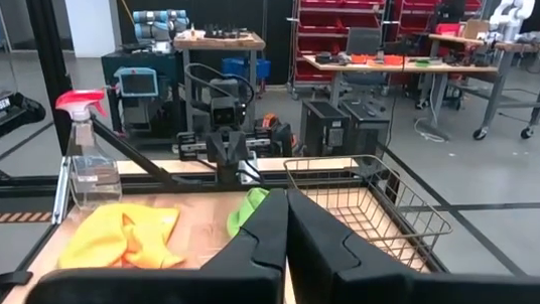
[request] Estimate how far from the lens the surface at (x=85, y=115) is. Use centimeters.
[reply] About 65.2 cm
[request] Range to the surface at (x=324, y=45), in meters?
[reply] About 4.620 m
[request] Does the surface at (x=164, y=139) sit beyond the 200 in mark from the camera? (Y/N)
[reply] N
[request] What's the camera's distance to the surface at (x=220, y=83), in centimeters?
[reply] About 65.6 cm
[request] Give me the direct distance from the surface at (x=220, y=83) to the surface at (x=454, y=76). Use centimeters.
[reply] About 422.4 cm
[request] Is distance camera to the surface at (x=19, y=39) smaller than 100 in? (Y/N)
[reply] N
